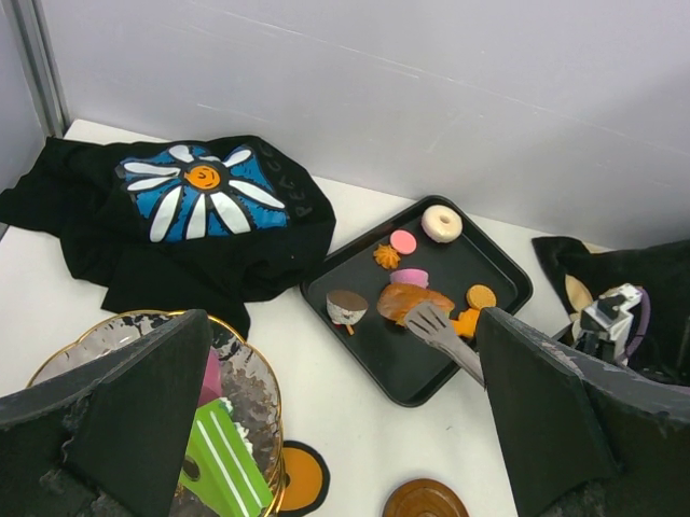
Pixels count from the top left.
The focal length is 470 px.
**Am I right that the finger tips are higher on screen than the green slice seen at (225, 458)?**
yes

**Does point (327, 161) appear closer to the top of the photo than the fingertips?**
yes

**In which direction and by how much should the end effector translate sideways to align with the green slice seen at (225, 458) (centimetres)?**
left 7.0

